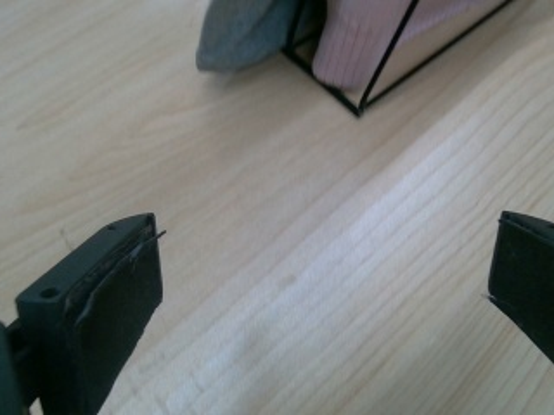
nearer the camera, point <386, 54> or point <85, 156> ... Point <386, 54>
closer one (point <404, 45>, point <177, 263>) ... Point <177, 263>
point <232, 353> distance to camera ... 16.5 cm
